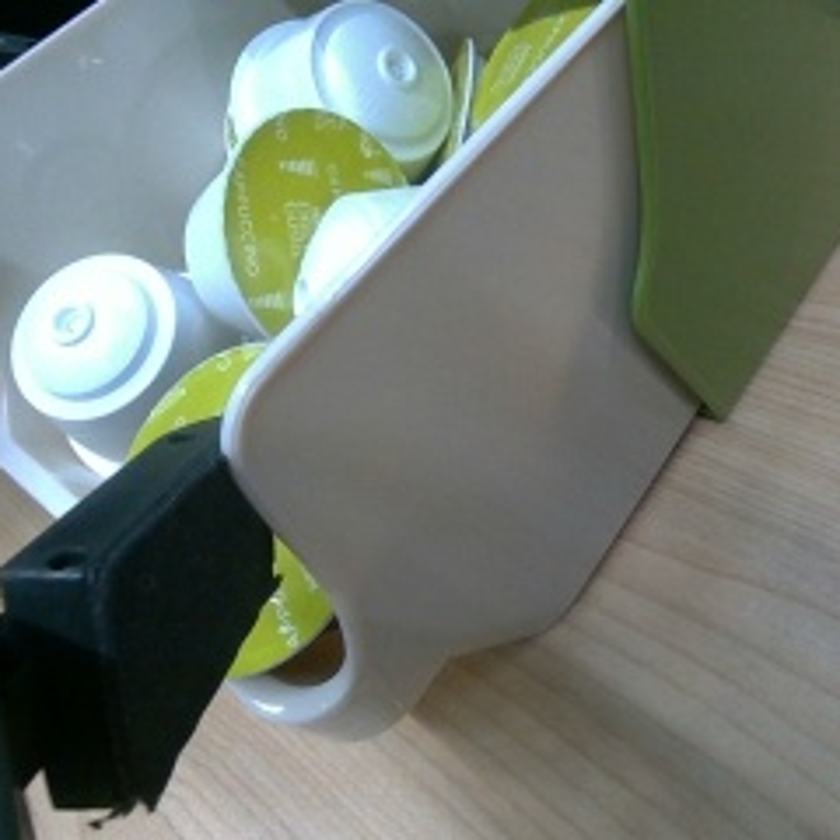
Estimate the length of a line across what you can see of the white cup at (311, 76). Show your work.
True size ≈ 5.0 cm
Edge pixels: (237, 65), (448, 98)
Apparent size = sqrt((448 - 237)^2 + (98 - 65)^2) = 214 px
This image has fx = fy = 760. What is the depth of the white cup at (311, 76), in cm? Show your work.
Depth = focal length * true size / apparent size = 760 * 5.0 / 214 = 17.8 cm
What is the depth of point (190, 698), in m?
0.07
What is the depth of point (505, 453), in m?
0.12
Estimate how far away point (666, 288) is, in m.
0.14
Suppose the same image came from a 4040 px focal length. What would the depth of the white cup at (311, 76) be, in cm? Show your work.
Depth = focal length * true size / apparent size = 4040 * 5.0 / 214 = 94.4 cm
